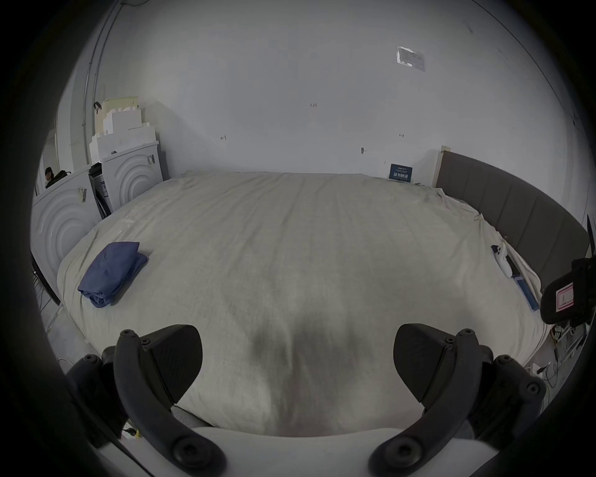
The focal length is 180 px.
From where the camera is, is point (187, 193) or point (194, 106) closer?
point (187, 193)

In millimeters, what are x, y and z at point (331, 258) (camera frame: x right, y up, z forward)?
(73, -42, 380)

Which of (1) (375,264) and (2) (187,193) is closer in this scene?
(1) (375,264)

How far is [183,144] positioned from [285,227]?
4.347ft

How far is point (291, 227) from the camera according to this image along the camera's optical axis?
1.572ft

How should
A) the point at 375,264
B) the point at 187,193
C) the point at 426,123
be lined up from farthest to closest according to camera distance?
the point at 426,123 → the point at 187,193 → the point at 375,264

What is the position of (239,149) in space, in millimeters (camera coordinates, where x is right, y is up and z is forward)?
(-422, 640, 1114)

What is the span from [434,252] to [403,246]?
3.95 inches

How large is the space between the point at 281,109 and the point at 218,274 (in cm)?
110.8

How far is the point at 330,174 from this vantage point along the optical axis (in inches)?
40.84

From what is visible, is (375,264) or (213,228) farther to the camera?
(213,228)

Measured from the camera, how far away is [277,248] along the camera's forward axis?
40.0 cm

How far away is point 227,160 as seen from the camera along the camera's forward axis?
1161 mm

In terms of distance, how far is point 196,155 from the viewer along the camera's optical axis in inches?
45.15

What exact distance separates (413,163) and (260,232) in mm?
1207

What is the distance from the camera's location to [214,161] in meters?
1.17

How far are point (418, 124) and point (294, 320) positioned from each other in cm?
137.8

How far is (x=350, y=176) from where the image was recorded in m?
1.03

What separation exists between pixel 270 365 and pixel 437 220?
2.341ft

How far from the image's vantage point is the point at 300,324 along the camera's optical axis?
0.822 ft

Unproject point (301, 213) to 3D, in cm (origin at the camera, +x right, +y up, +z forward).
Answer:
(0.8, 8.1, 54.8)

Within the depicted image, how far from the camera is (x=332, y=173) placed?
114.7 cm

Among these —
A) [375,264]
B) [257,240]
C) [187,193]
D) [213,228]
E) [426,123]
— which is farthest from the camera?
[426,123]
